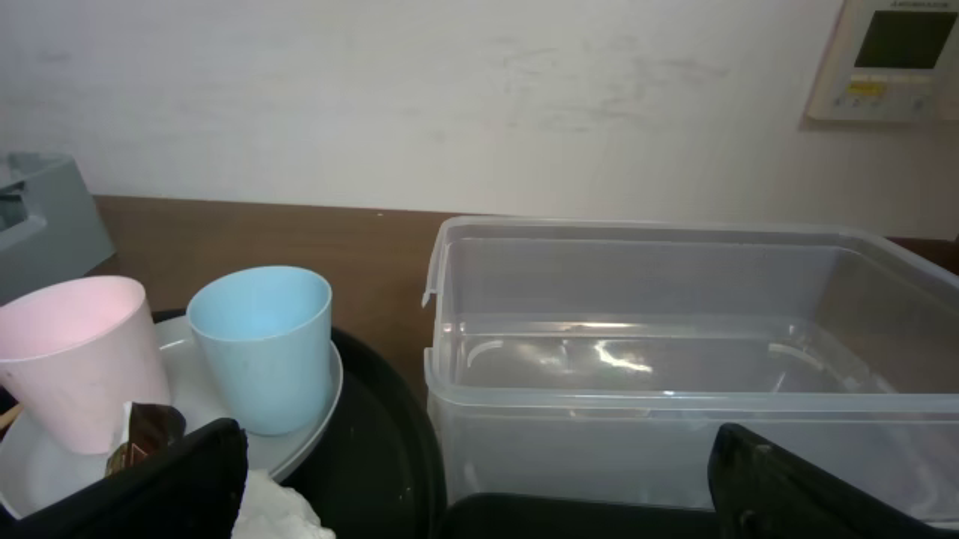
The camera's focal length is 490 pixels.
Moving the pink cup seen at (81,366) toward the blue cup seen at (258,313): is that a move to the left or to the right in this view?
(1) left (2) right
2
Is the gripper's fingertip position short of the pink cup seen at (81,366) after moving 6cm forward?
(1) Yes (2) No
1
